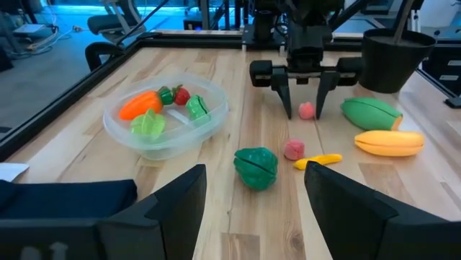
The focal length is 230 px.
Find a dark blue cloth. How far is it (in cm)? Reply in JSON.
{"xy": [91, 199], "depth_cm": 24.9}
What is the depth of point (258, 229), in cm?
24.1
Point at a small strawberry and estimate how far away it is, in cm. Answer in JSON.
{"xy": [181, 94], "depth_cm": 40.9}
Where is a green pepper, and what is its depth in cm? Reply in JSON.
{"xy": [255, 159], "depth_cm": 26.4}
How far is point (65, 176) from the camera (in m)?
0.298
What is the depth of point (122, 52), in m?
0.601
